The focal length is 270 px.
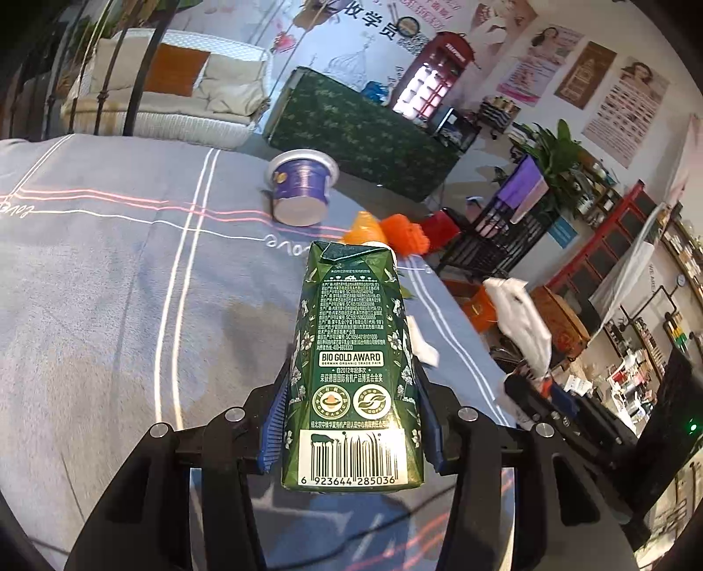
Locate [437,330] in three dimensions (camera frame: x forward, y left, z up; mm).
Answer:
(329, -106, -44)

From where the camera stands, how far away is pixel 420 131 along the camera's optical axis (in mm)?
2189

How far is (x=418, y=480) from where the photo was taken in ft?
0.229

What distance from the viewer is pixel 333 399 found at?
88 mm

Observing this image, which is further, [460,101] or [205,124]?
[460,101]

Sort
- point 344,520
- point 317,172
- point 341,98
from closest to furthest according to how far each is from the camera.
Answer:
point 344,520 < point 317,172 < point 341,98

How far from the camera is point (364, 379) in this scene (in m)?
0.093

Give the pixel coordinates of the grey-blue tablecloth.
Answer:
(110, 286)

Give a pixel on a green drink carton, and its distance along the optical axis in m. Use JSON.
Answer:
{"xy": [352, 325], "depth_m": 0.109}

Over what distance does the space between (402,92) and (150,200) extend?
2.785 metres

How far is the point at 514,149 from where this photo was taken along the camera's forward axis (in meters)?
1.978

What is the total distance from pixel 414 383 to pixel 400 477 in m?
0.037

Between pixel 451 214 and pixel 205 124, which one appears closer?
pixel 205 124

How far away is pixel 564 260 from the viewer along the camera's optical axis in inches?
68.77

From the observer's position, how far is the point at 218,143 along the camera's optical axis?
101.5cm

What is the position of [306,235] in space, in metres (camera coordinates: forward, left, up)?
(0.322, 0.058, 0.073)

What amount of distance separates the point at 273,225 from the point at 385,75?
2.677 meters

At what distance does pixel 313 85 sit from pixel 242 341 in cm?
215.8

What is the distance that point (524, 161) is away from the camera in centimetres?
112.1
